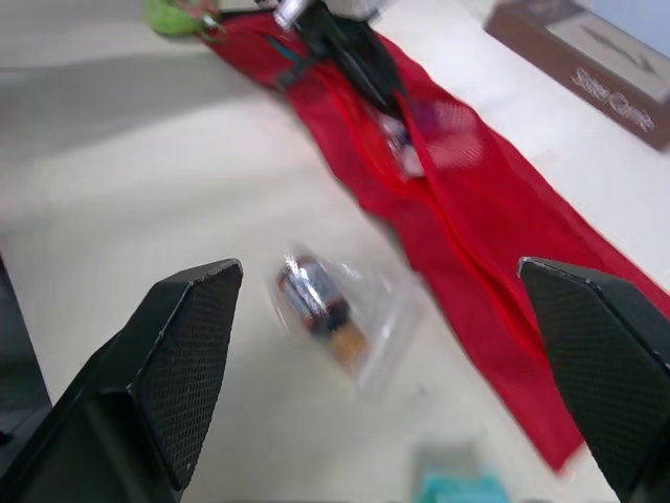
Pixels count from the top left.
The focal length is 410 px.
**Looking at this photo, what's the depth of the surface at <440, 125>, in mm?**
Roughly 330 millimetres.

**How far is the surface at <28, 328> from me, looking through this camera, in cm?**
Maybe 20.6 centimetres.

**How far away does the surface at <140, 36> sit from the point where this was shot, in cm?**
Estimated at 36.7 centimetres.

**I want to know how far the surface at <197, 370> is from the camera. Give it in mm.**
Depth: 74 millimetres.

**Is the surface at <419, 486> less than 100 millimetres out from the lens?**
no

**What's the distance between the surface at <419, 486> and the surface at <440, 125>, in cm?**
About 25.9 centimetres, straight-line.

